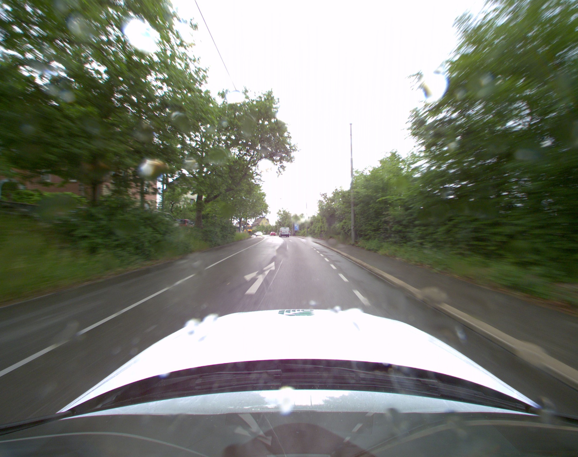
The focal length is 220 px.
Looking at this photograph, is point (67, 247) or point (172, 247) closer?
point (67, 247)

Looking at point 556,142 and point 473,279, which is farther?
point 473,279

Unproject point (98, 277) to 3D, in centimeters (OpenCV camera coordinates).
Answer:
(-666, 169, 738)

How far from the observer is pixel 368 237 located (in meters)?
15.8

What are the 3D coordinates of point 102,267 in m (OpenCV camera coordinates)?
(-6.94, 1.44, 7.89)

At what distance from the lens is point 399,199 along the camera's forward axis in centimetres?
1057

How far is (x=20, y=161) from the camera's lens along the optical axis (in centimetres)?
834

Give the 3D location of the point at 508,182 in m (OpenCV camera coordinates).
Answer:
(5.15, -1.05, 5.16)

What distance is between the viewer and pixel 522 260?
5.30 m

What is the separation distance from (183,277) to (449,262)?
8310mm

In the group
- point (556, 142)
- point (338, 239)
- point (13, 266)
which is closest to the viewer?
point (556, 142)

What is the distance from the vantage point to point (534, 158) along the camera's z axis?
4.12m

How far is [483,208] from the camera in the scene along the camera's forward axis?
589 centimetres

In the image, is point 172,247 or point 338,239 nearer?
point 172,247

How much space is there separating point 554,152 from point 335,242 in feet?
56.0

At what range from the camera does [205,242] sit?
1842 cm

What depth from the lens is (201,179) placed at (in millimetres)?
15034

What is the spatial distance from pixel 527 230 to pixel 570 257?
818mm

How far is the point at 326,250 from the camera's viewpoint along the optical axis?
15.2m

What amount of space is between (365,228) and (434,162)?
9.03 meters

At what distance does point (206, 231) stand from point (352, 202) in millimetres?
13054

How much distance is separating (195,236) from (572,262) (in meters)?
19.6

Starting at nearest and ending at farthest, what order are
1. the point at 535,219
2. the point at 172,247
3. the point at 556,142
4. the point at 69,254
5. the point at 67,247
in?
the point at 556,142 < the point at 535,219 < the point at 69,254 < the point at 67,247 < the point at 172,247
